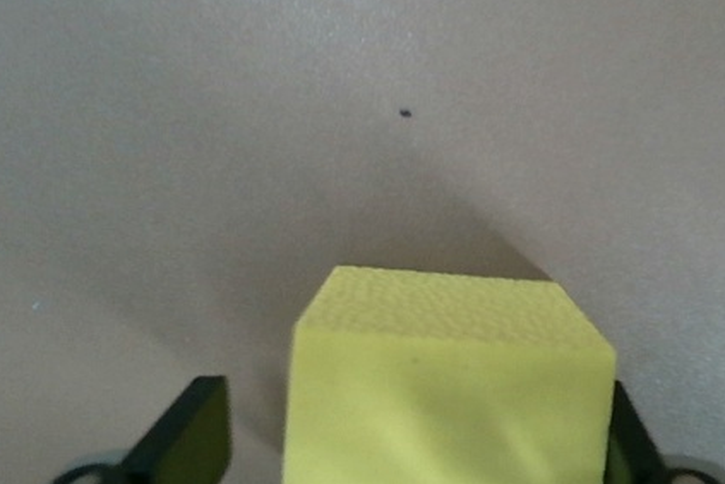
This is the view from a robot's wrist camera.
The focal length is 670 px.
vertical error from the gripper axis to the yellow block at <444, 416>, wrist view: Up by 2.1 cm
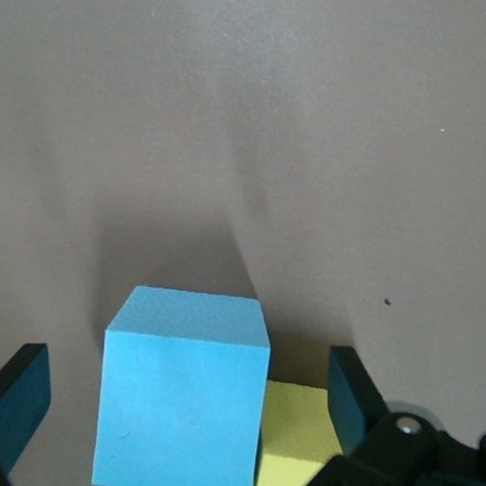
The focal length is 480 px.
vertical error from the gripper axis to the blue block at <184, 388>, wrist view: Down by 0.6 cm
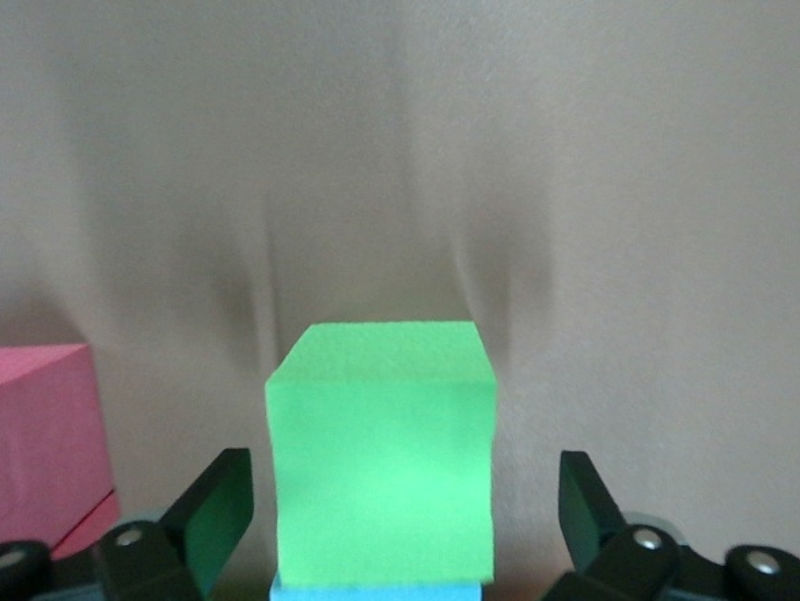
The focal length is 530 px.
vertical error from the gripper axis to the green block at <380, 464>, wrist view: Up by 2.2 cm
